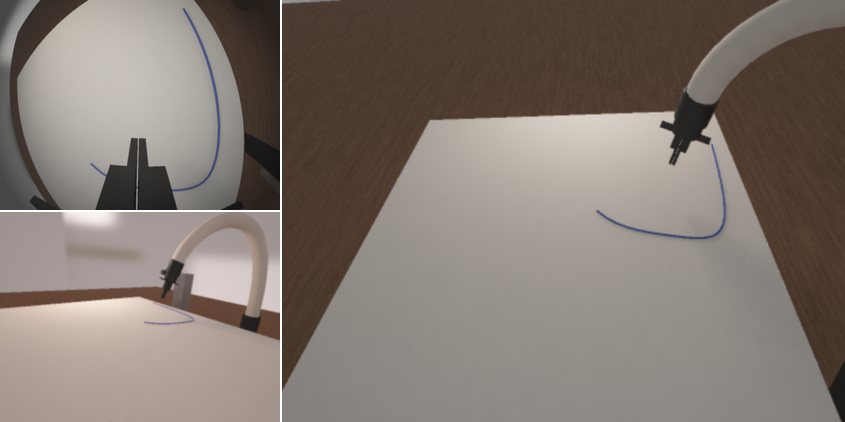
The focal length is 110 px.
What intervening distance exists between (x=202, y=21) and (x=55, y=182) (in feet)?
2.424

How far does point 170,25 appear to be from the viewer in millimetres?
180

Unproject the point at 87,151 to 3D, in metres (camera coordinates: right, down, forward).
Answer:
(-0.131, 0.116, 0.246)

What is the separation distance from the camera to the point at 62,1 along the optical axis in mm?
1131

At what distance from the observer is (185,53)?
178mm

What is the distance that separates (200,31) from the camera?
16.6 centimetres

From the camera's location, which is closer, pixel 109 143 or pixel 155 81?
pixel 155 81

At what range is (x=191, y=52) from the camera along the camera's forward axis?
6.91 inches

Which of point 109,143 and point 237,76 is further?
point 237,76

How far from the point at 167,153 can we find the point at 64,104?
274mm

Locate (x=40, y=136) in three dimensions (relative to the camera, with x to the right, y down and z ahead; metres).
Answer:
(-0.385, 0.121, 0.312)

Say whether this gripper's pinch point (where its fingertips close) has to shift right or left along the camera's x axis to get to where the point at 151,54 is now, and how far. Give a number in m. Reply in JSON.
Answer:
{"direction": "right", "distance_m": 0.022}

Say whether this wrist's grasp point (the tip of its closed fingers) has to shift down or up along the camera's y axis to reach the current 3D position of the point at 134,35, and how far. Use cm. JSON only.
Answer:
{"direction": "up", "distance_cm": 18.2}

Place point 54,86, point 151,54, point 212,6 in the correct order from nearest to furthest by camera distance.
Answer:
point 151,54 < point 54,86 < point 212,6

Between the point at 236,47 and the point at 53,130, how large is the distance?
1.296m

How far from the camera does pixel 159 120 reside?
0.649 feet

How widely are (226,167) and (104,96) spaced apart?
30.1 cm

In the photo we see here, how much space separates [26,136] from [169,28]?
0.750 meters

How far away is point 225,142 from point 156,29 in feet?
0.839

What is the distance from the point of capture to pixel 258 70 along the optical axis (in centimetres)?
58.7

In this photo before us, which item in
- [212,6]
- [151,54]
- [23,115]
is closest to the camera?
[151,54]

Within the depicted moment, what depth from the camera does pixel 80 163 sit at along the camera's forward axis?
0.847 feet

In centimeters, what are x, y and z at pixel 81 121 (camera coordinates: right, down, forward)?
(-13.7, 3.9, 24.3)

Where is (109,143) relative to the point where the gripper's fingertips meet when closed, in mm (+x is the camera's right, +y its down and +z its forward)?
(-64, 41, 108)

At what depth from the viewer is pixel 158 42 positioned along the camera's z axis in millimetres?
189

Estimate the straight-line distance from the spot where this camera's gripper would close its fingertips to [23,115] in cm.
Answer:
64.5

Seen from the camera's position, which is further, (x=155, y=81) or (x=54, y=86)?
(x=54, y=86)
